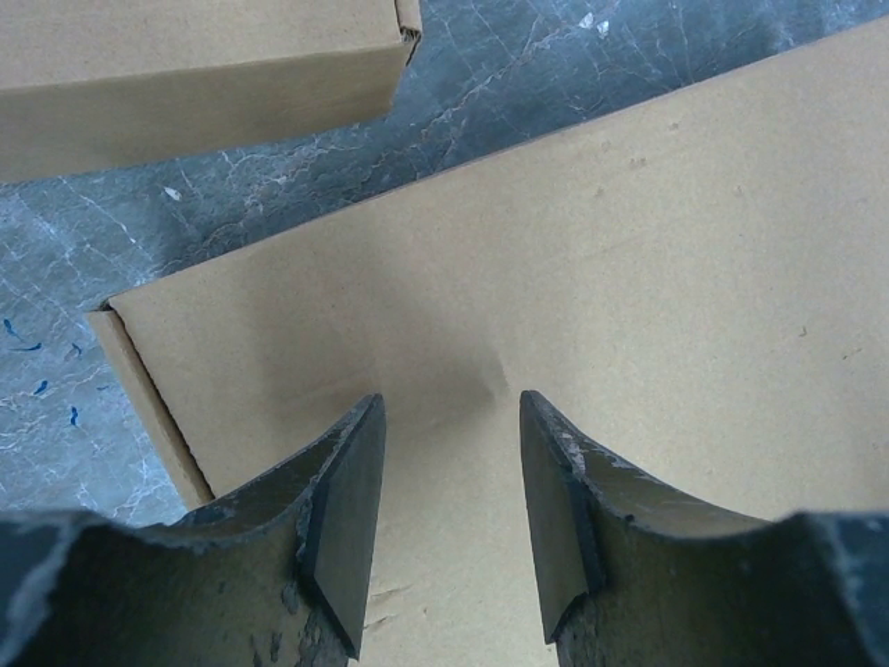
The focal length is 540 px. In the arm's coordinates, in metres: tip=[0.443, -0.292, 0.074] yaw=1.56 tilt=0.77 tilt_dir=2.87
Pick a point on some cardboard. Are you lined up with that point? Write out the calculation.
Cardboard: at (668, 264)
Spot straight below the gripper: (442, 400)
Error right in the image: about 0.068 m
Error up in the image: about 0.037 m
Image right, in the arm's axes = (cos(yaw), sin(yaw)) = (cos(1.56), sin(1.56)) = (0.011, 1.000)
Image up, in the arm's axes = (-sin(yaw), cos(yaw)) = (-1.000, 0.011)
Move = error right * image right + error up * image up = 0.068 * (0.011, 1.000) + 0.037 * (-1.000, 0.011) = (-0.036, 0.068) m
Target = tip + move = (0.443, -0.292) + (-0.036, 0.068) = (0.407, -0.224) m
Length of the move = sqrt((-0.036)^2 + 0.068^2) = 0.077 m
Lined up (within 0.02 m)? 0.077 >= 0.02, so no
